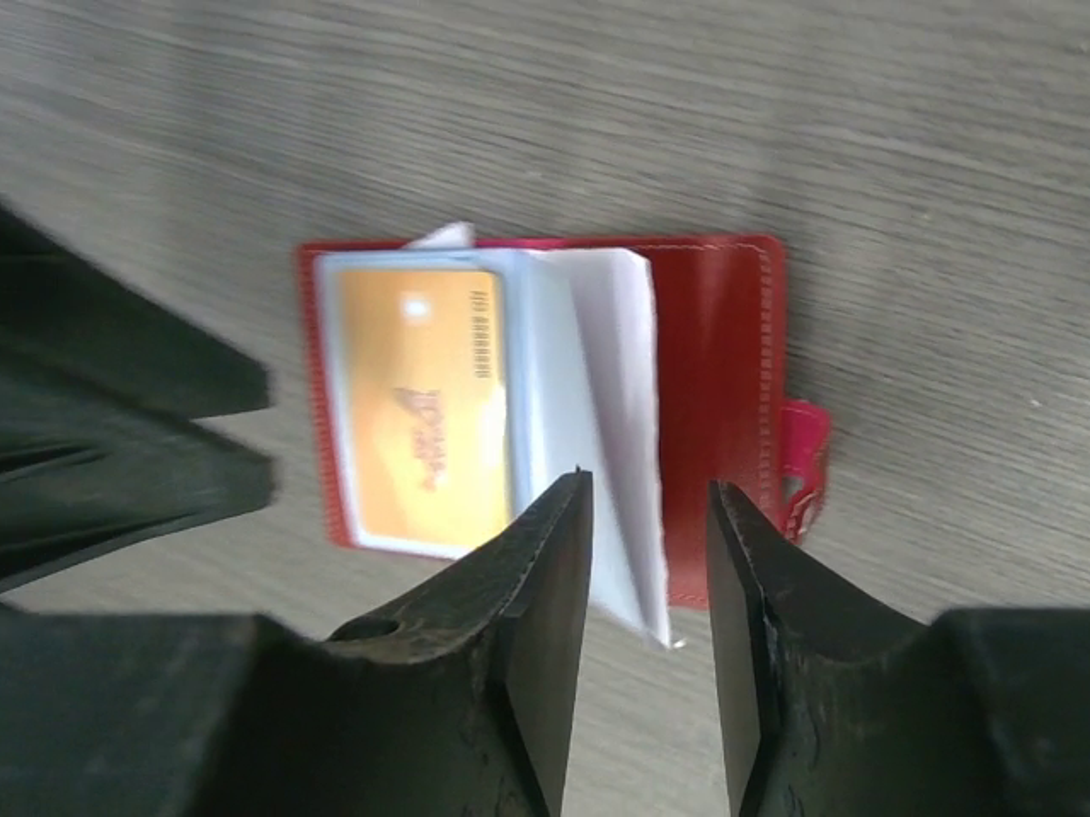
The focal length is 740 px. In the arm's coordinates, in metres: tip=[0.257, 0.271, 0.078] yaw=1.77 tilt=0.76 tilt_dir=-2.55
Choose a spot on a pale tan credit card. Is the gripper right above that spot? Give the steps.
Pale tan credit card: at (424, 365)
Going straight down, the gripper lands at: (703, 446)
Error right in the image ≈ -0.087 m
Error up in the image ≈ 0.017 m
Image right, in the arm's axes = (cos(yaw), sin(yaw)) = (cos(1.77), sin(1.77)) = (-0.198, 0.980)
Image up, in the arm's axes = (-sin(yaw), cos(yaw)) = (-0.980, -0.198)
Move = error right × image right + error up × image up = -0.087 × (-0.198, 0.980) + 0.017 × (-0.980, -0.198) = (0.001, -0.089) m
Goal = tip + move = (0.257, 0.271) + (0.001, -0.089) = (0.258, 0.182) m
Distance to move = √(0.001² + (-0.089)²) = 0.089 m
Lined up (within 0.02 m)? 0.089 ≥ 0.02, so no
